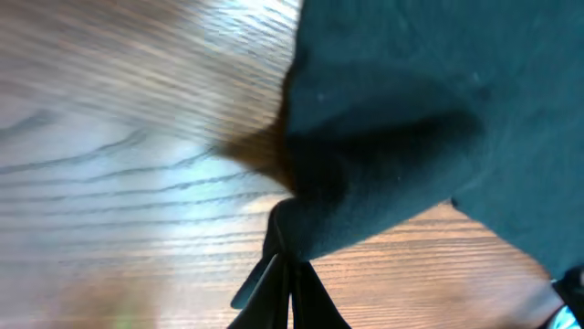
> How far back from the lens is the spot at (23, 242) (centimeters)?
12.9 centimeters
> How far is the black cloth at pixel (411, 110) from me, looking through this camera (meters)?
0.154 meters
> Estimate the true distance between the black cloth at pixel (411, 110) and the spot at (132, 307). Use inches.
7.6 inches
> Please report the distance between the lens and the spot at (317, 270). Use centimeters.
21.1 centimeters
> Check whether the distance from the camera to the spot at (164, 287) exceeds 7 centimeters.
yes
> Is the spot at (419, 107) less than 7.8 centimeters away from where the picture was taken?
no
